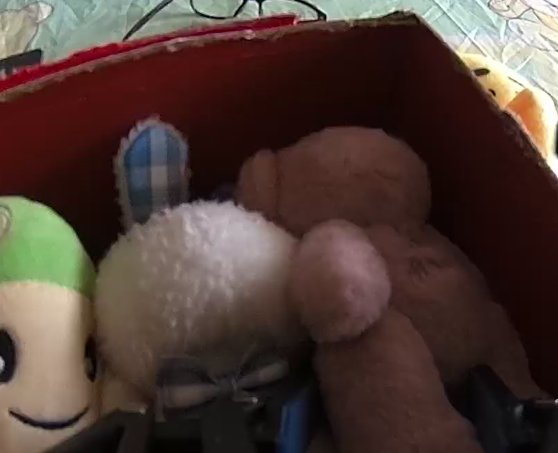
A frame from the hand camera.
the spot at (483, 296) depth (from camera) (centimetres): 15.6
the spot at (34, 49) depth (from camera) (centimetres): 36.9
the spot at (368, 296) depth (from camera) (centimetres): 13.2
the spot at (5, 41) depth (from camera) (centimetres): 39.5
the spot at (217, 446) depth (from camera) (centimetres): 8.4
